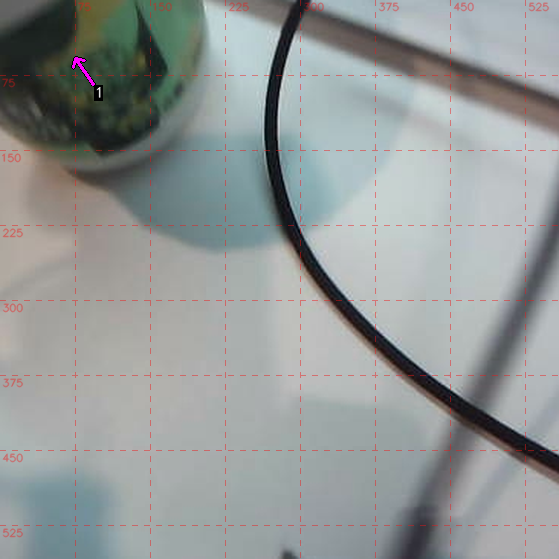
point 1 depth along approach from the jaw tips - 8.1 cm
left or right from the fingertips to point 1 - left
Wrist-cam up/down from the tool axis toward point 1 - up
